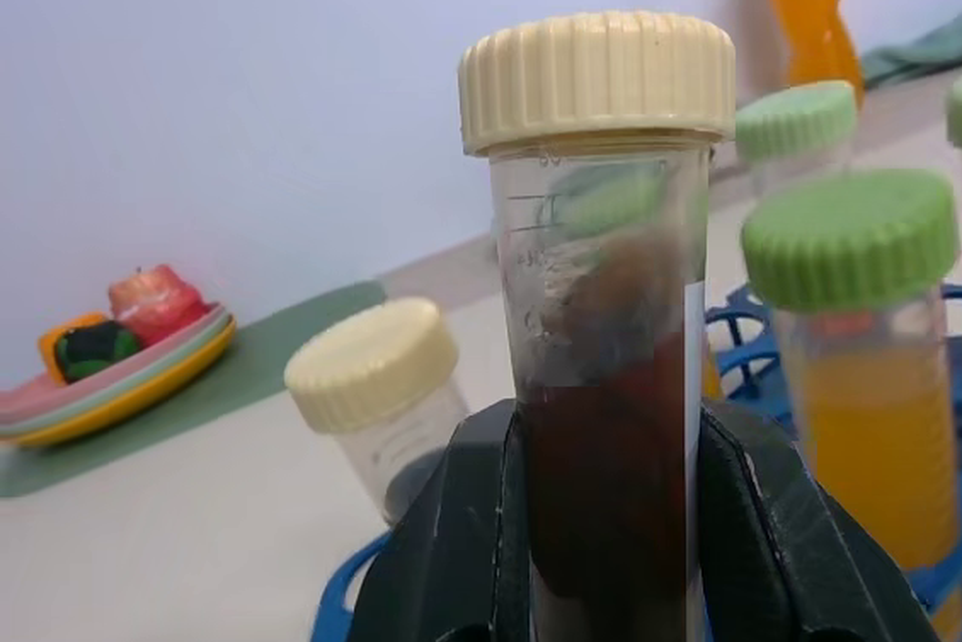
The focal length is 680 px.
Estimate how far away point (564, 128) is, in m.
0.07
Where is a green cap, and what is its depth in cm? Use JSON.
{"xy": [860, 239], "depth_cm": 10.5}
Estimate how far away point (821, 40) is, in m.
0.55
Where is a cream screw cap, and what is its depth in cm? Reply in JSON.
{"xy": [383, 358], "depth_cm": 13.0}
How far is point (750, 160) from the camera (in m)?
0.19
